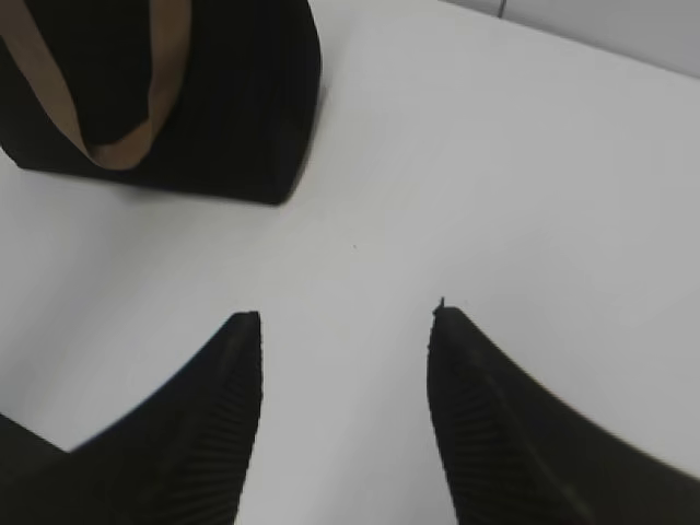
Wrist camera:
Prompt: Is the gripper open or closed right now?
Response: The gripper is open, with a clear gap between its two sides.

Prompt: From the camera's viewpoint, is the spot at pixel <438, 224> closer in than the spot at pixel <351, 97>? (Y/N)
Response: Y

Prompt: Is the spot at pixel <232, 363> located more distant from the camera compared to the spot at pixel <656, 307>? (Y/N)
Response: N

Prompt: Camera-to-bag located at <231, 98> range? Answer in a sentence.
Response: The estimated depth of the bag located at <231, 98> from the camera is 403 mm.

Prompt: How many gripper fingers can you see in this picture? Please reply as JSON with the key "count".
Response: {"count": 2}

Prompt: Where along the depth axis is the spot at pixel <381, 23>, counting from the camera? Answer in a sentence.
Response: In this image, the depth of the spot at pixel <381, 23> is roughly 600 mm.

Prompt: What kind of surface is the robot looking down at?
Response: It is looking down at a plain, smooth white surface, like a tabletop.

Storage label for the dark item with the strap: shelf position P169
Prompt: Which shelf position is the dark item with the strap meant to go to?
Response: It should go to shelf position P169.

